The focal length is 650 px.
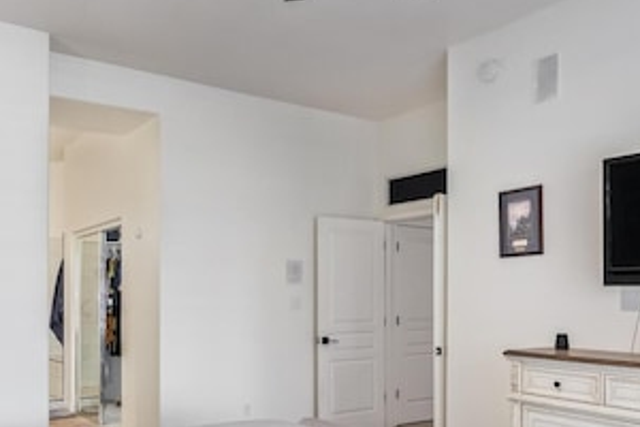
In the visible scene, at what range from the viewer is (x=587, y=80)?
11.9 ft

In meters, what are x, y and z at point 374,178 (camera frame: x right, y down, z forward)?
(0.51, -0.30, 6.15)

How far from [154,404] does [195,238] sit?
4.25 ft

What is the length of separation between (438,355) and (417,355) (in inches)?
75.0

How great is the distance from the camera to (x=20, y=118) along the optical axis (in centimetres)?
415

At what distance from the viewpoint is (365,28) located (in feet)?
13.6

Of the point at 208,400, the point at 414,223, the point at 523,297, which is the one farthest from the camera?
the point at 414,223

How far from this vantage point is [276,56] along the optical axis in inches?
182

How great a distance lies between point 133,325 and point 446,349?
259 centimetres

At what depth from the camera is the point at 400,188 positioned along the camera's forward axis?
590 centimetres

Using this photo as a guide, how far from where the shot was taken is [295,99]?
5.55 metres

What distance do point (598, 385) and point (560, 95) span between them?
172 cm

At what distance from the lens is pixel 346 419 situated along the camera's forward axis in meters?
5.51

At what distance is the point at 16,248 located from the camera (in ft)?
13.3

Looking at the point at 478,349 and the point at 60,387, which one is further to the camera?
the point at 60,387

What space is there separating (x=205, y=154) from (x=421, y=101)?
6.01 feet

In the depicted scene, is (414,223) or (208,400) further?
(414,223)

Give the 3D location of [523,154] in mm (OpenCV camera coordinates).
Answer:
(1223, -334, 3941)

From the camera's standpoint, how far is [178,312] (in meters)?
4.85

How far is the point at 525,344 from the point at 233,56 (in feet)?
8.90

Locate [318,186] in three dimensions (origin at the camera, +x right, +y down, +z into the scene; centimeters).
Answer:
(0, -21, 576)

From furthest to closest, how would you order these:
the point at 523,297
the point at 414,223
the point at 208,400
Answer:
the point at 414,223 > the point at 208,400 > the point at 523,297

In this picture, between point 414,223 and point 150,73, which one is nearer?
point 150,73
